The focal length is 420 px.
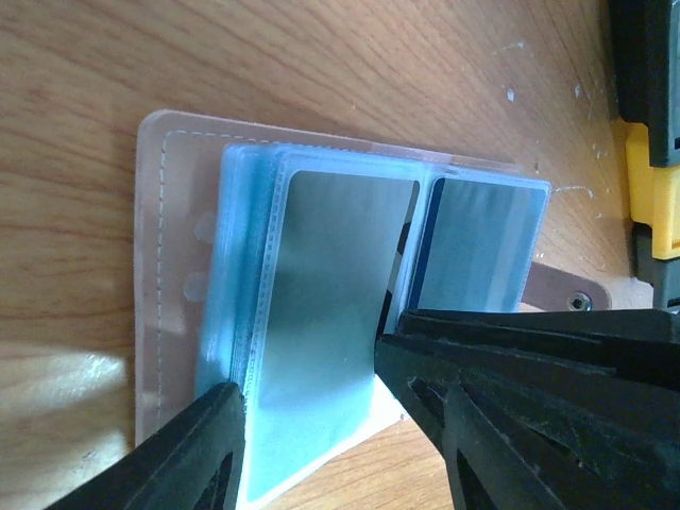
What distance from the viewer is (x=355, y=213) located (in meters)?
0.106

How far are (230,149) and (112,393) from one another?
2.22 inches

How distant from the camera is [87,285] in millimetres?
77

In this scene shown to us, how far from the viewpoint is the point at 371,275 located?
0.121 metres

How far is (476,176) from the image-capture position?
5.67 inches

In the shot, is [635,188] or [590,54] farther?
[635,188]

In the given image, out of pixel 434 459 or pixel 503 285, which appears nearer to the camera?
pixel 503 285

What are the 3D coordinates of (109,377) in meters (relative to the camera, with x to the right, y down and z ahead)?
(-0.047, 0.025, 0.085)

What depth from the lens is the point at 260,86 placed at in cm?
9.1

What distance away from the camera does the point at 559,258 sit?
0.830 feet

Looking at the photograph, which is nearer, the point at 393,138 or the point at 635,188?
the point at 393,138

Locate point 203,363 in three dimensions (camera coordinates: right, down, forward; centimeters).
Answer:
(-2.9, 2.3, 8.9)

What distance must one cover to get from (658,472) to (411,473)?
138mm

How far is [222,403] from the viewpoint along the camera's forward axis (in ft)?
0.271

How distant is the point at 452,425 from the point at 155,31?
9.8 cm

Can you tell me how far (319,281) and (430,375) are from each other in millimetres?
44

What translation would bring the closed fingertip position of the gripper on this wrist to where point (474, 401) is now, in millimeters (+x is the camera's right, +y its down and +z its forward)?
(25, -7, -15)

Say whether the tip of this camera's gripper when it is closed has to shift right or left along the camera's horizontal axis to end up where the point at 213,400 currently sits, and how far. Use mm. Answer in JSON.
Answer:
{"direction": "left", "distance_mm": 26}

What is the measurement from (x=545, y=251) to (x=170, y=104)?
218mm

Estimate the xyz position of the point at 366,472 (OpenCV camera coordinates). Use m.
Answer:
(0.012, 0.086, 0.165)

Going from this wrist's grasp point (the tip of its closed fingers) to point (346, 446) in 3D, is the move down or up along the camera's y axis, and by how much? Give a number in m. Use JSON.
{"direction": "down", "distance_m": 0.031}

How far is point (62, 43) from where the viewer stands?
0.214 ft

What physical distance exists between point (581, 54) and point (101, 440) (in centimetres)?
24.2

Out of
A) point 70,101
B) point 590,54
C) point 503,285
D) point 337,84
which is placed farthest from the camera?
point 590,54

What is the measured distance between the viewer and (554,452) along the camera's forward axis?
0.061m

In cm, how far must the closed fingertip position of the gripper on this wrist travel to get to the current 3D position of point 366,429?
6.1

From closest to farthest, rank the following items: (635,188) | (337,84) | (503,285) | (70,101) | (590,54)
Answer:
(70,101) → (337,84) → (503,285) → (590,54) → (635,188)
